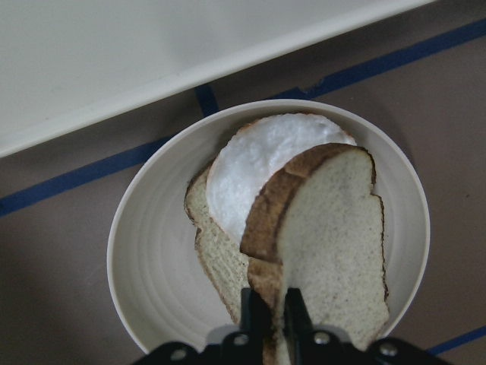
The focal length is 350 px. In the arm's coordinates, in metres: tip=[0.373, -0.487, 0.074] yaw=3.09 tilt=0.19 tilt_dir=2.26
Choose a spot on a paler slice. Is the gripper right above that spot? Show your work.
Paler slice: at (216, 258)
Going straight down, the gripper lands at: (270, 309)
Error right in the image ~ -0.022 m
Error up in the image ~ -0.002 m
Image right, in the arm's axes = (cos(yaw), sin(yaw)) = (cos(3.09), sin(3.09)) = (-0.999, 0.052)
Image up, in the arm's axes = (-sin(yaw), cos(yaw)) = (-0.052, -0.999)
Move = error right * image right + error up * image up = -0.022 * (-0.999, 0.052) + (-0.002) * (-0.052, -0.999) = (0.022, 0.001) m
Target = tip + move = (0.373, -0.487) + (0.022, 0.001) = (0.395, -0.486) m
Distance to move = sqrt(0.022**2 + 0.001**2) = 0.022 m
Lined up (within 0.02 m)? 0.022 >= 0.02, so no
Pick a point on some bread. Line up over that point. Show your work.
Bread: at (335, 229)
Going straight down, the gripper lands at: (270, 309)
Error right in the image ~ 0.034 m
Error up in the image ~ 0.032 m
Image right, in the arm's axes = (cos(yaw), sin(yaw)) = (cos(3.09), sin(3.09)) = (-0.999, 0.052)
Image up, in the arm's axes = (-sin(yaw), cos(yaw)) = (-0.052, -0.999)
Move = error right * image right + error up * image up = 0.034 * (-0.999, 0.052) + 0.032 * (-0.052, -0.999) = (-0.036, -0.030) m
Target = tip + move = (0.373, -0.487) + (-0.036, -0.030) = (0.337, -0.517) m
Distance to move = sqrt((-0.036)**2 + (-0.030)**2) = 0.047 m
Already lined up (within 0.02 m)? 0.047 >= 0.02, so no
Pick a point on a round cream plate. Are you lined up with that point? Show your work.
Round cream plate: at (129, 251)
Going straight down, the gripper lands at: (270, 309)
Error right in the image ~ -0.072 m
Error up in the image ~ 0.006 m
Image right, in the arm's axes = (cos(yaw), sin(yaw)) = (cos(3.09), sin(3.09)) = (-0.999, 0.052)
Image up, in the arm's axes = (-sin(yaw), cos(yaw)) = (-0.052, -0.999)
Move = error right * image right + error up * image up = -0.072 * (-0.999, 0.052) + 0.006 * (-0.052, -0.999) = (0.072, -0.010) m
Target = tip + move = (0.373, -0.487) + (0.072, -0.010) = (0.445, -0.497) m
Distance to move = sqrt(0.072**2 + (-0.010)**2) = 0.073 m
Lined up (within 0.02 m)? 0.073 >= 0.02, so no
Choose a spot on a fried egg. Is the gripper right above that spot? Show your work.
Fried egg: at (266, 160)
Going straight down, the gripper lands at: (270, 309)
Error right in the image ~ 0.008 m
Error up in the image ~ 0.059 m
Image right, in the arm's axes = (cos(yaw), sin(yaw)) = (cos(3.09), sin(3.09)) = (-0.999, 0.052)
Image up, in the arm's axes = (-sin(yaw), cos(yaw)) = (-0.052, -0.999)
Move = error right * image right + error up * image up = 0.008 * (-0.999, 0.052) + 0.059 * (-0.052, -0.999) = (-0.011, -0.059) m
Target = tip + move = (0.373, -0.487) + (-0.011, -0.059) = (0.362, -0.546) m
Distance to move = sqrt((-0.011)**2 + (-0.059)**2) = 0.060 m
Lined up (within 0.02 m)? 0.060 >= 0.02, so no
